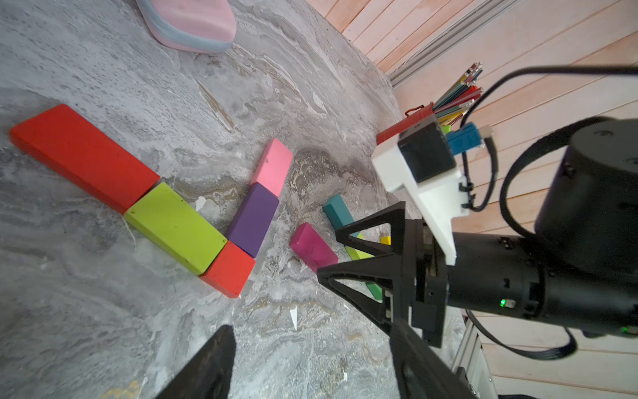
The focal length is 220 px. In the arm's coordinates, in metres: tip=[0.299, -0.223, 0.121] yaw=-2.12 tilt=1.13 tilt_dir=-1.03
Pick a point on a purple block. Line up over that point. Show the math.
Purple block: pixel (249, 226)
Where the gripper would land: (212, 327)
Gap right in the picture ≈ 0.011 m
Gap up in the picture ≈ 0.072 m
Picture right, in the arm's axes = (cos(yaw), sin(yaw)) = (cos(-2.12), sin(-2.12)) = (-0.522, -0.853)
Picture up, in the arm's axes = (-sin(yaw), cos(yaw)) = (0.853, -0.522)
Move = gap right * picture right + gap up * picture up = 0.011 * (-0.522, -0.853) + 0.072 * (0.853, -0.522) = (0.056, -0.047) m
Goal = tip + move = (0.299, -0.223) + (0.056, -0.047) = (0.355, -0.270) m
Length of the move = sqrt(0.056^2 + (-0.047)^2) = 0.073 m
Lined up before the move (within 0.02 m)? 0.073 >= 0.02, so no
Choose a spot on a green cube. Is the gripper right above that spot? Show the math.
Green cube: pixel (160, 215)
Where the gripper would land: (212, 327)
Gap right in the picture ≈ -0.053 m
Gap up in the picture ≈ 0.062 m
Picture right, in the arm's axes = (cos(yaw), sin(yaw)) = (cos(-2.12), sin(-2.12)) = (-0.522, -0.853)
Picture up, in the arm's axes = (-sin(yaw), cos(yaw)) = (0.853, -0.522)
Move = gap right * picture right + gap up * picture up = -0.053 * (-0.522, -0.853) + 0.062 * (0.853, -0.522) = (0.081, 0.013) m
Goal = tip + move = (0.299, -0.223) + (0.081, 0.013) = (0.380, -0.210) m
Length of the move = sqrt(0.081^2 + 0.013^2) = 0.082 m
Lined up (within 0.02 m)? 0.082 >= 0.02, so no
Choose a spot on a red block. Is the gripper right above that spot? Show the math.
Red block: pixel (58, 137)
Where the gripper would land: (212, 327)
Gap right in the picture ≈ -0.110 m
Gap up in the picture ≈ 0.090 m
Picture right, in the arm's axes = (cos(yaw), sin(yaw)) = (cos(-2.12), sin(-2.12)) = (-0.522, -0.853)
Picture up, in the arm's axes = (-sin(yaw), cos(yaw)) = (0.853, -0.522)
Move = gap right * picture right + gap up * picture up = -0.110 * (-0.522, -0.853) + 0.090 * (0.853, -0.522) = (0.134, 0.047) m
Goal = tip + move = (0.299, -0.223) + (0.134, 0.047) = (0.433, -0.176) m
Length of the move = sqrt(0.134^2 + 0.047^2) = 0.142 m
Lined up (within 0.02 m)? 0.142 >= 0.02, so no
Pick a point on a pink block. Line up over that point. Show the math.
Pink block: pixel (273, 167)
Where the gripper would land: (212, 327)
Gap right in the picture ≈ 0.029 m
Gap up in the picture ≈ 0.137 m
Picture right, in the arm's axes = (cos(yaw), sin(yaw)) = (cos(-2.12), sin(-2.12)) = (-0.522, -0.853)
Picture up, in the arm's axes = (-sin(yaw), cos(yaw)) = (0.853, -0.522)
Move = gap right * picture right + gap up * picture up = 0.029 * (-0.522, -0.853) + 0.137 * (0.853, -0.522) = (0.102, -0.096) m
Goal = tip + move = (0.299, -0.223) + (0.102, -0.096) = (0.401, -0.319) m
Length of the move = sqrt(0.102^2 + (-0.096)^2) = 0.140 m
Lined up before the move (within 0.02 m)? 0.140 >= 0.02, so no
